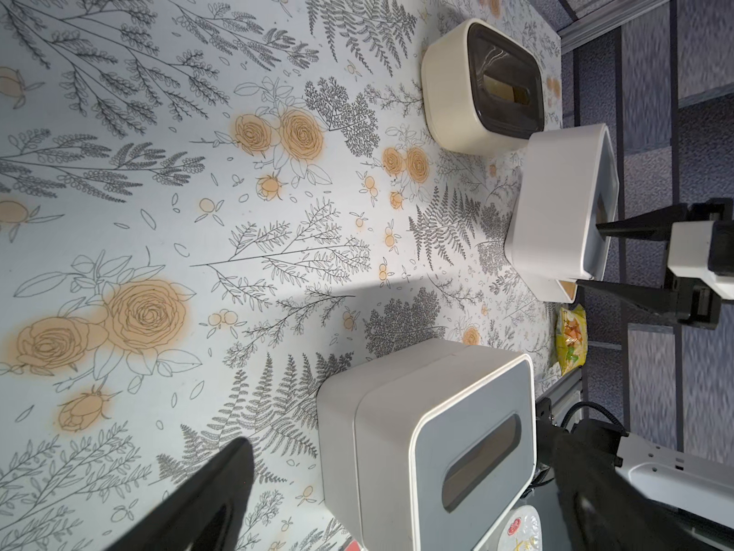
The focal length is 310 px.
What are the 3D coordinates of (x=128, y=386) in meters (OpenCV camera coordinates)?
(-0.146, 0.064, 0.208)

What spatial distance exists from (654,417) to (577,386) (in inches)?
5.89

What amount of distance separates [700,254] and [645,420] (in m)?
0.677

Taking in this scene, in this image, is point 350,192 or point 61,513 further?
point 350,192

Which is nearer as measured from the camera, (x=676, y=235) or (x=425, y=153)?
(x=676, y=235)

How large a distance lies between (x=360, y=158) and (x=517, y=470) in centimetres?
31.7

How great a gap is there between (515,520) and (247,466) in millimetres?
361

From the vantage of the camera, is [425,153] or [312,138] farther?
[425,153]

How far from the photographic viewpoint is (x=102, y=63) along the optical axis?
20.1 cm

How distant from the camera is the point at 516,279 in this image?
0.515 m

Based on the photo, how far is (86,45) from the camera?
197 mm

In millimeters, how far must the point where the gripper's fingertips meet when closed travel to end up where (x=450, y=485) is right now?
157

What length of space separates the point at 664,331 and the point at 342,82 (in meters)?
0.764

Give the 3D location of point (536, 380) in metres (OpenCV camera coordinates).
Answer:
(0.323, 0.186, 0.559)

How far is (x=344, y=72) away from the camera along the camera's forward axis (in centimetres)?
30.3

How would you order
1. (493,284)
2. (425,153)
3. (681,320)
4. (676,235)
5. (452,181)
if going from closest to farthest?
(676,235)
(681,320)
(425,153)
(452,181)
(493,284)

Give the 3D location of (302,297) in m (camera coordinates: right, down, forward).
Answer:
(-0.055, 0.018, 0.277)

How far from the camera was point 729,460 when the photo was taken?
526mm

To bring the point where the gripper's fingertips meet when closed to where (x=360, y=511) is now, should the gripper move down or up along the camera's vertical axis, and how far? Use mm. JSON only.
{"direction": "down", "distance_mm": 118}

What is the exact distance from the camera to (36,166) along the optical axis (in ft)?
0.611

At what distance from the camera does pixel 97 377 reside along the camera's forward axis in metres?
0.200

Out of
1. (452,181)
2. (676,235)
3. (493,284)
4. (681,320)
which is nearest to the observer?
(676,235)

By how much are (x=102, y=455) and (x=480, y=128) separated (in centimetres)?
39.7

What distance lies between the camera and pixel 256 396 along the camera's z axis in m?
0.254

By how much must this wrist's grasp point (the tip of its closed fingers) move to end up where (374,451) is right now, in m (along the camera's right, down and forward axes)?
(-0.004, 0.065, 0.123)

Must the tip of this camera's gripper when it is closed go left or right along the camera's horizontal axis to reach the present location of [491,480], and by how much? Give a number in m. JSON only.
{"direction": "right", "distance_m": 0.093}

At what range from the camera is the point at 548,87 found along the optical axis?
1.980ft
